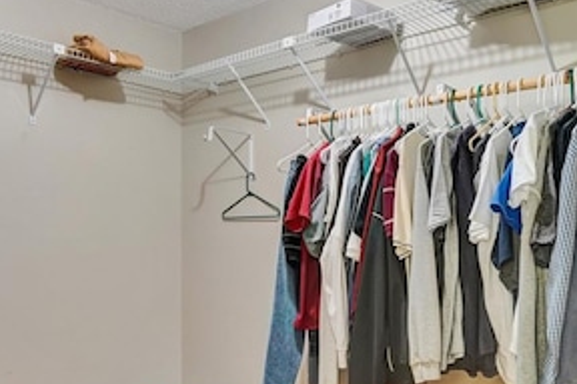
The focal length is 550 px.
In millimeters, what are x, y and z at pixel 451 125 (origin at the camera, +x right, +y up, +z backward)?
(544, 218, -1894)

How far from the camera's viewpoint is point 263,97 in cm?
285

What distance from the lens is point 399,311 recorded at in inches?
68.4

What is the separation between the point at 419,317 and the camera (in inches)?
65.7

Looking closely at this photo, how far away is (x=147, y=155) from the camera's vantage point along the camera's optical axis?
120 inches

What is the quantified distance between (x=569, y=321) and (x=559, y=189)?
0.35 m

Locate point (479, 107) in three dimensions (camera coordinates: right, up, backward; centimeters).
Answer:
(62, 27, -185)

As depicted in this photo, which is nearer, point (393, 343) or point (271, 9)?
point (393, 343)

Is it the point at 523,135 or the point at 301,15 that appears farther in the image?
the point at 301,15

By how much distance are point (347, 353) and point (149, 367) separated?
1.60 meters

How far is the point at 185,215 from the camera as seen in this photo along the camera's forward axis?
10.4 ft

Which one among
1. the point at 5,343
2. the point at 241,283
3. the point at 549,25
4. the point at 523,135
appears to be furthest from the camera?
the point at 241,283

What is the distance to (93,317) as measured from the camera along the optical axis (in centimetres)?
276

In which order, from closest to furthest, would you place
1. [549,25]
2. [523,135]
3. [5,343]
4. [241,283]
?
1. [523,135]
2. [549,25]
3. [5,343]
4. [241,283]

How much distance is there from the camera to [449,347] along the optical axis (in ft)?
5.57

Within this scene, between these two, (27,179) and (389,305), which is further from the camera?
(27,179)

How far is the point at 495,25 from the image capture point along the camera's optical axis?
6.88ft

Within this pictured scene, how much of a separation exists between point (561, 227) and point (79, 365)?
90.1 inches

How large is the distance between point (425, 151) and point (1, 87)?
191cm

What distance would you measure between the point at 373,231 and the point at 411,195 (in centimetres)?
16

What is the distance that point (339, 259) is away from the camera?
1857 millimetres

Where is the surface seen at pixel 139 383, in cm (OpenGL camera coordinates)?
(-82, -105, -293)

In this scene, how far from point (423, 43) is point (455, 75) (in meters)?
0.21
